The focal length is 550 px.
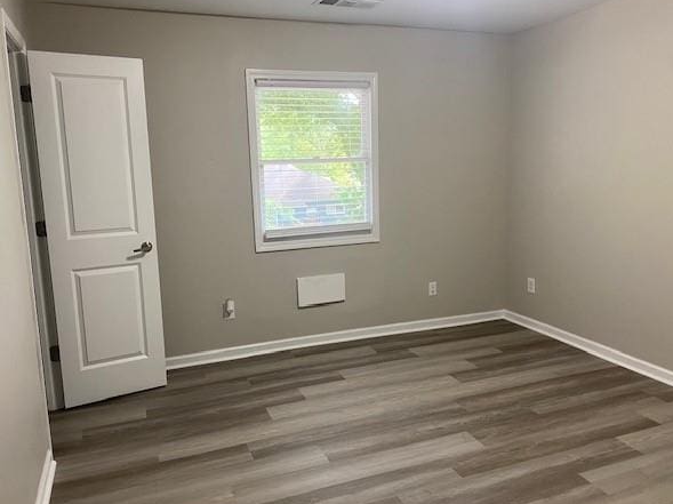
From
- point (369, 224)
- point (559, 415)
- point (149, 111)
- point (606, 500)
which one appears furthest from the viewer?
point (369, 224)

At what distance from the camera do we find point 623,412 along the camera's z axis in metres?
3.11

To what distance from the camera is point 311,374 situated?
12.4ft

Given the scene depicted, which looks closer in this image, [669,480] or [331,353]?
[669,480]

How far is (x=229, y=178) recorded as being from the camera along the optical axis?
3980 mm

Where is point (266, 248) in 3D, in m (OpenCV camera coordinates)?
(-0.52, -0.03, 4.14)

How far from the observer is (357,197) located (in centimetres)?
442

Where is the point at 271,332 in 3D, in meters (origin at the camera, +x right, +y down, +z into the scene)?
(-0.50, 0.62, 4.26)

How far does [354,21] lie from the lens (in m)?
4.06

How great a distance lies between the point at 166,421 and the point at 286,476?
3.13 feet

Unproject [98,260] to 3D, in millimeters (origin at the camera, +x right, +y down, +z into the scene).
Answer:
(-1445, 49, 3348)

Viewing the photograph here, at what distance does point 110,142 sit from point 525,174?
127 inches

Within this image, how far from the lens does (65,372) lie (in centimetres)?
333

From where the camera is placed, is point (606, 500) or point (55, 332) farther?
point (55, 332)

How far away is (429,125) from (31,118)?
2845mm

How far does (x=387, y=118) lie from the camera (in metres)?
4.37

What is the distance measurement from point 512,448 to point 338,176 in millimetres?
2374

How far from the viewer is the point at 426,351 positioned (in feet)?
13.7

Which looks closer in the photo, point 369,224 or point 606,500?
point 606,500

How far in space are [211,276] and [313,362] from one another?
0.97m

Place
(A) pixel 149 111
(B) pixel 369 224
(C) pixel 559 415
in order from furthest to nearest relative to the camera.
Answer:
(B) pixel 369 224, (A) pixel 149 111, (C) pixel 559 415

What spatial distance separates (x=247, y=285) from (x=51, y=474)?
1.88 m

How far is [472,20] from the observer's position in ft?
13.6
